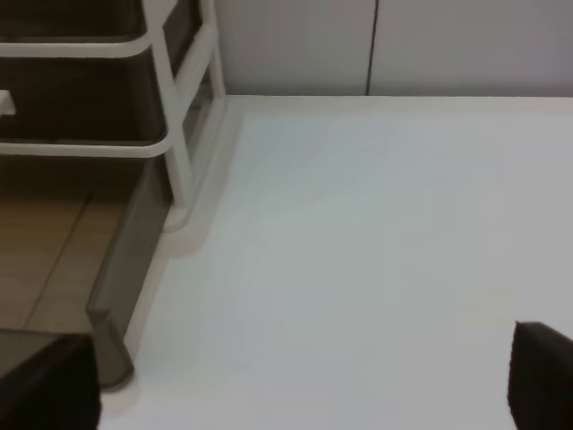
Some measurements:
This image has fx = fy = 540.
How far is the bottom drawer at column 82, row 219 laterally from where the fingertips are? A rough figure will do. 18 centimeters to the left.
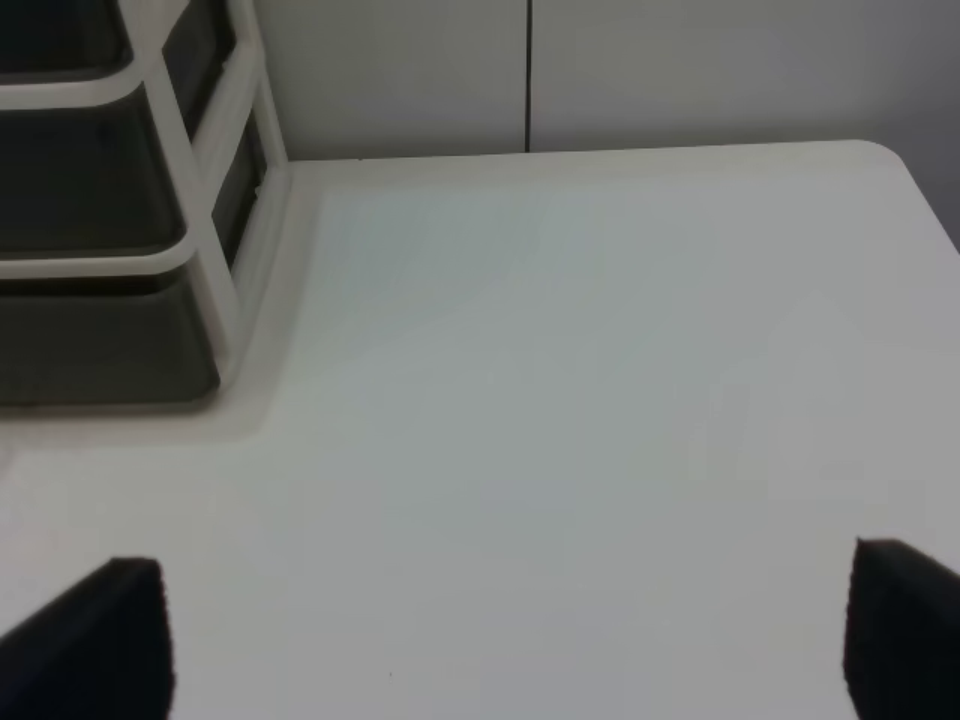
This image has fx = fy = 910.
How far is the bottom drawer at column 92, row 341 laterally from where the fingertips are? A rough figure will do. 18 centimeters to the left.
